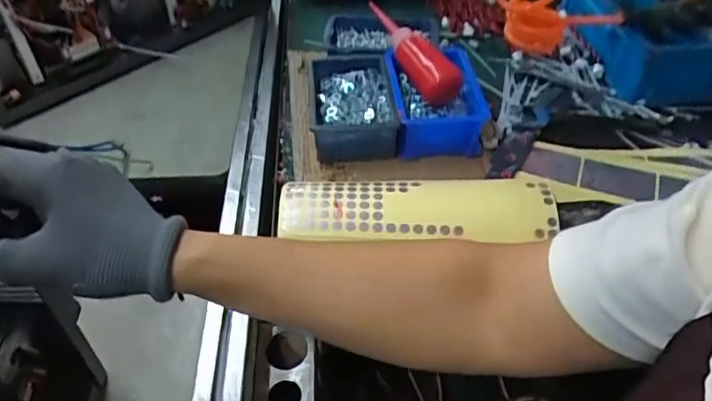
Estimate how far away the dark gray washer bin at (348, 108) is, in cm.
63.5
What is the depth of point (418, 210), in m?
0.543
